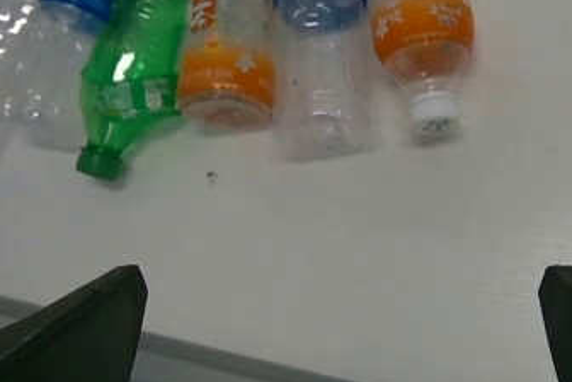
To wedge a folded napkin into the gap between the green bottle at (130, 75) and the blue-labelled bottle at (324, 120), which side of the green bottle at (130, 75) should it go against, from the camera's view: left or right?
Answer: right
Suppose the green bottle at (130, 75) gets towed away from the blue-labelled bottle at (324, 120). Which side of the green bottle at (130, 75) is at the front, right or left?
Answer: left
